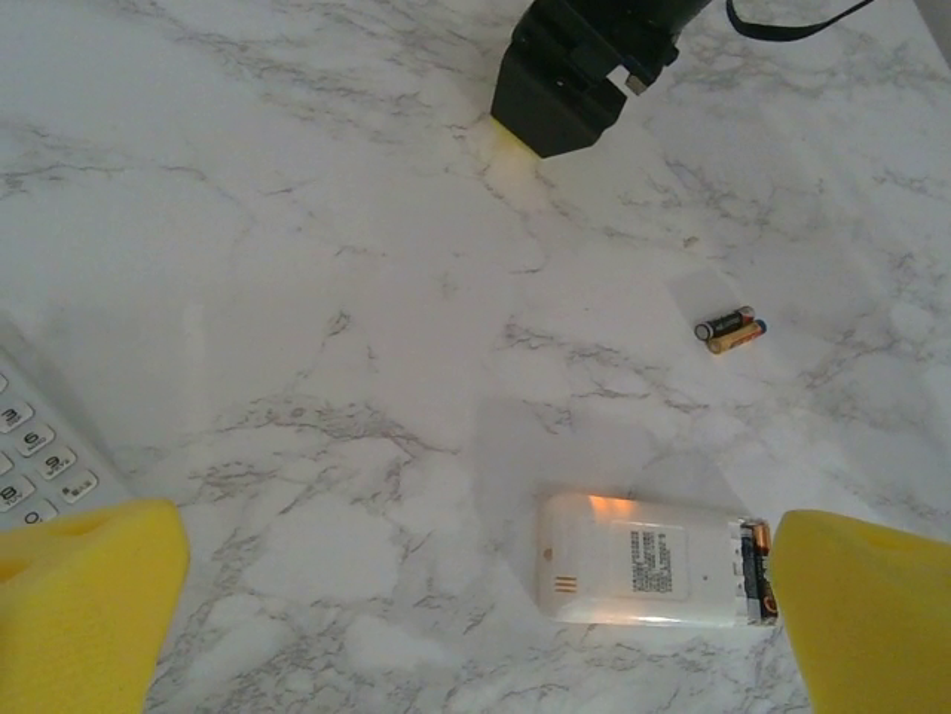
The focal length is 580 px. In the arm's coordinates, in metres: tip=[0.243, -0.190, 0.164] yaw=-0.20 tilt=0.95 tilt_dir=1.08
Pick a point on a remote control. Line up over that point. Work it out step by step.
Remote control: at (33, 442)
Where the gripper would land: (335, 564)
Error right in the image ≈ -0.105 m
Error up in the image ≈ 0.034 m
Image right, in the arm's axes = (cos(yaw), sin(yaw)) = (cos(-0.20), sin(-0.20)) = (0.980, -0.199)
Image up, in the arm's axes = (-sin(yaw), cos(yaw)) = (0.199, 0.980)
Move = error right · image right + error up · image up = -0.105 · (0.980, -0.199) + 0.034 · (0.199, 0.980) = (-0.096, 0.054) m
Goal = tip + move = (0.243, -0.190) + (-0.096, 0.054) = (0.147, -0.136) m
Distance to move = √((-0.096)² + 0.054²) = 0.110 m
Lined up to begin with (within 0.02 m)? 0.110 ≥ 0.02, so no
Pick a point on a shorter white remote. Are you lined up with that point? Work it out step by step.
Shorter white remote: at (645, 560)
Where the gripper would land: (335, 564)
Error right in the image ≈ 0.133 m
Error up in the image ≈ 0.005 m
Image right, in the arm's axes = (cos(yaw), sin(yaw)) = (cos(-0.20), sin(-0.20)) = (0.980, -0.199)
Image up, in the arm's axes = (-sin(yaw), cos(yaw)) = (0.199, 0.980)
Move = error right · image right + error up · image up = 0.133 · (0.980, -0.199) + 0.005 · (0.199, 0.980) = (0.131, -0.022) m
Goal = tip + move = (0.243, -0.190) + (0.131, -0.022) = (0.374, -0.212) m
Distance to move = √(0.131² + (-0.022)²) = 0.133 m
Lined up (within 0.02 m)? 0.133 ≥ 0.02, so no
